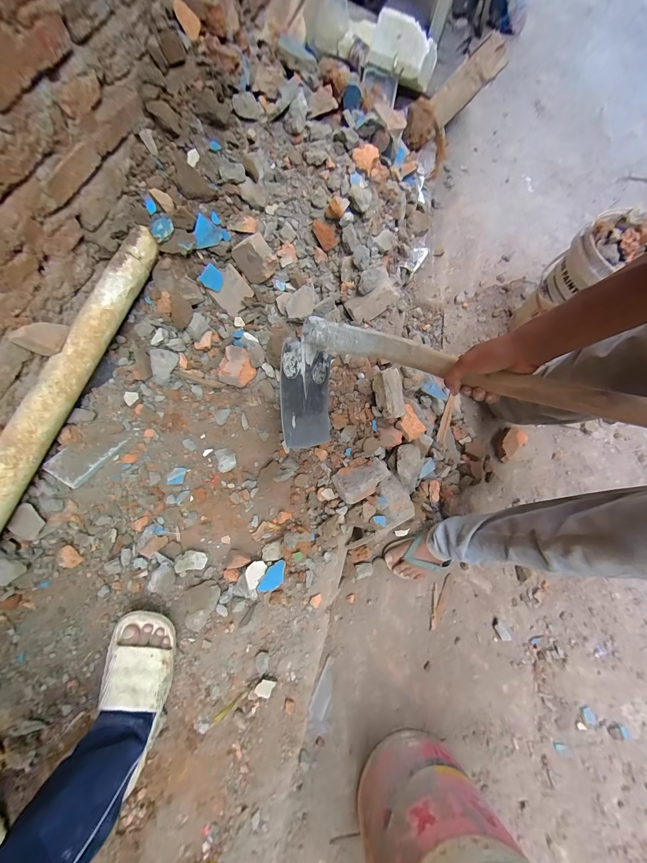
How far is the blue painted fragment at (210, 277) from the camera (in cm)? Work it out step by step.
Opposite edges: (200, 273), (222, 287)
Actual size ~ 7.1 cm
Size in pixels = sqrt((222 - 200)**2 + (287 - 273)**2) = 26 px
Focal length ~ 290 px
Depth = focal length * actual size / size in pixels = 290 * 7.1 / 26 = 79.2 cm
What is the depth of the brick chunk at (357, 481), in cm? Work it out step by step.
Opposite edges: (336, 492), (387, 468)
Actual size ~ 13.8 cm
Size in pixels = sqrt((387 - 336)**2 + (492 - 468)**2) = 56 px
Depth = focal length * actual size / size in pixels = 290 * 13.8 / 56 = 71.5 cm
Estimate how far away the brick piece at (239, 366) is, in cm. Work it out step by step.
Opposite edges: (244, 347), (232, 386)
Actual size ~ 11.4 cm
Size in pixels = sqrt((244 - 232)**2 + (386 - 347)**2) = 41 px
Depth = focal length * actual size / size in pixels = 290 * 11.4 / 41 = 80.6 cm
